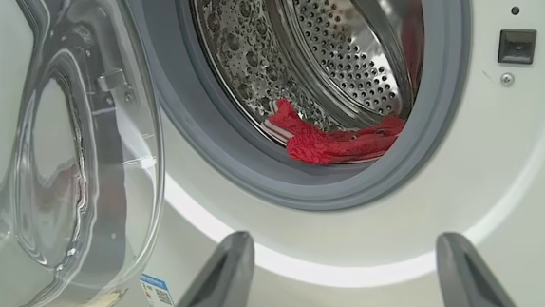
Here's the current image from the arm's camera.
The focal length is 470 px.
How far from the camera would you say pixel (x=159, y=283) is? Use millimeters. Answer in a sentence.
Pixel (x=159, y=283) has a depth from the camera of 620mm.
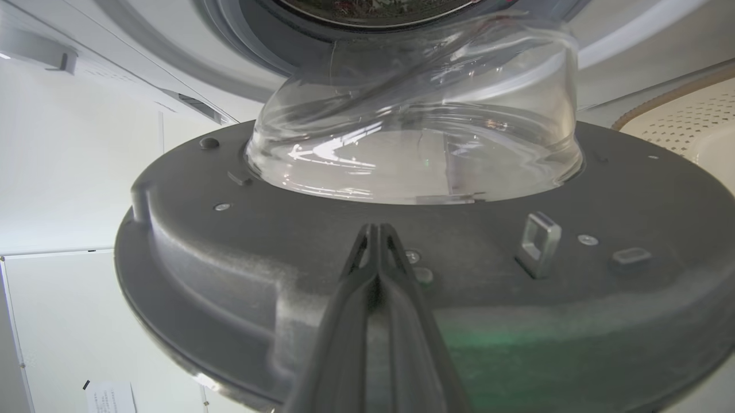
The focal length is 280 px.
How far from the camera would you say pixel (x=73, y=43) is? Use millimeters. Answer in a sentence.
Pixel (x=73, y=43) has a depth from the camera of 192mm.
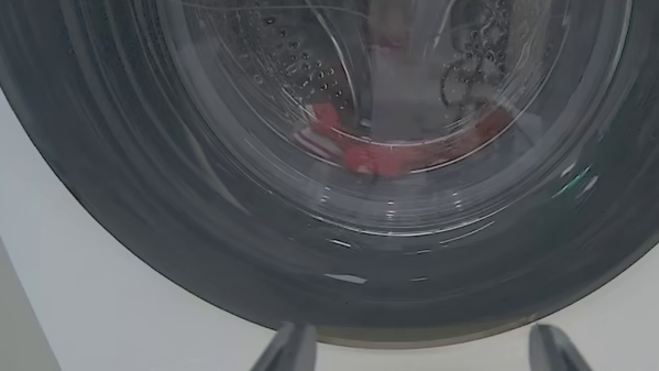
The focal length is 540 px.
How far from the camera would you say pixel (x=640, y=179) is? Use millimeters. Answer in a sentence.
Pixel (x=640, y=179) has a depth from the camera of 328mm.
